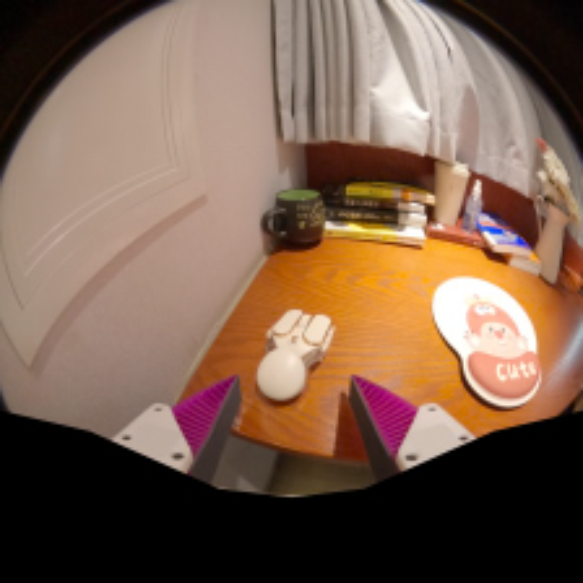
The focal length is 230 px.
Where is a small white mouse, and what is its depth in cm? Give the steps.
Pixel: (282, 373)
Edge pixels: (258, 374), (305, 374)
Span in pixels = 305 − 258 = 47 px
Actual span ≈ 4.3 cm
Distance from the camera = focal length × actual span ÷ span in pixels = 230 × 4.3 ÷ 47 = 21.0 cm
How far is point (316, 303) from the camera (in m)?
0.306
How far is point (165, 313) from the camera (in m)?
0.189
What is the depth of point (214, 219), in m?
0.246
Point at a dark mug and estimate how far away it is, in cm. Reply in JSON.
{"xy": [298, 214], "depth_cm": 36.6}
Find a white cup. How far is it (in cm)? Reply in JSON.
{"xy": [451, 178], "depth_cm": 35.7}
